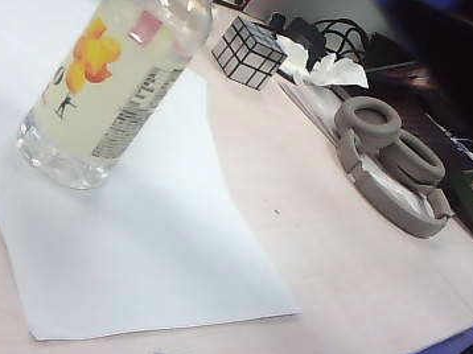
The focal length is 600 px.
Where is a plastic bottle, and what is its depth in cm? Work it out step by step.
Position in the image: (143, 33)
Opposite edges: (100, 3), (187, 61)
Apparent size = √((187 - 100)² + (61 - 3)²) = 105 px
True size ≈ 5.7 cm
Distance = focal length · true size / apparent size = 600 · 5.7 / 105 = 32.6 cm
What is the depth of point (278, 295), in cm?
43.6
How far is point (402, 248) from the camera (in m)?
0.652
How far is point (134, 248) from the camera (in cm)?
37.4
